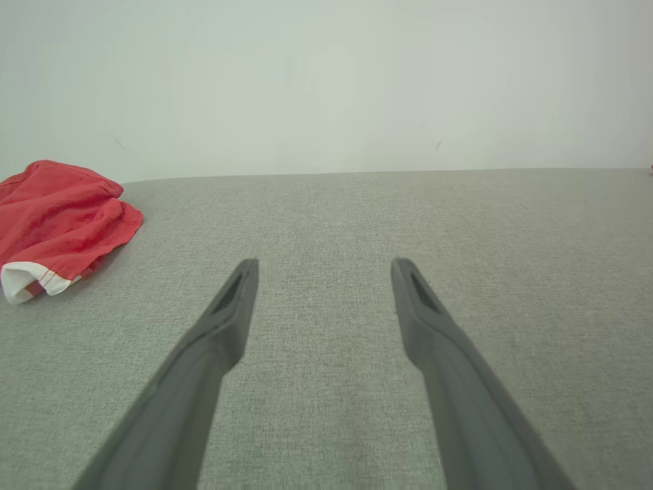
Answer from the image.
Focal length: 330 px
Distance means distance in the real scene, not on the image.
Q1. how far apart the point at [566, 43] and the point at [322, 119]
A1. Around 0.433 metres

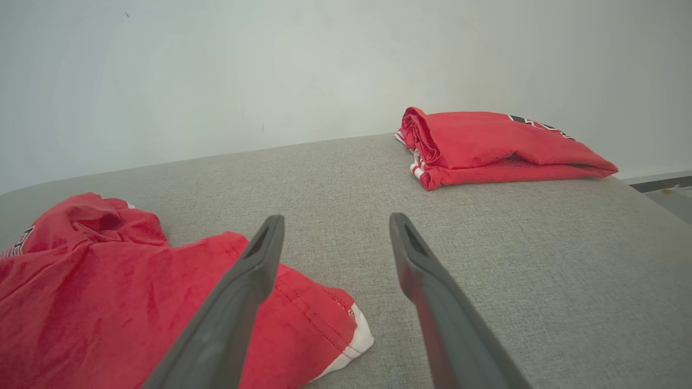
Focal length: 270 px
Q2. how far apart the point at [119, 43] and the point at [592, 104]
A2. Around 1.007 metres

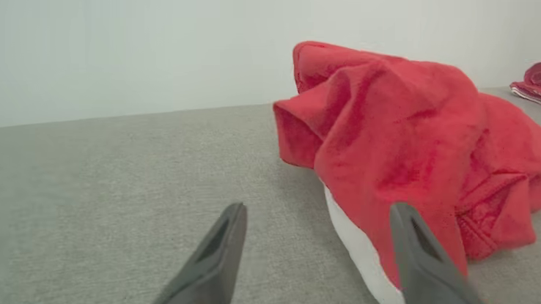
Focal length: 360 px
Q3. how far apart the point at [31, 176] and the point at [109, 39]
A3. Around 0.289 metres

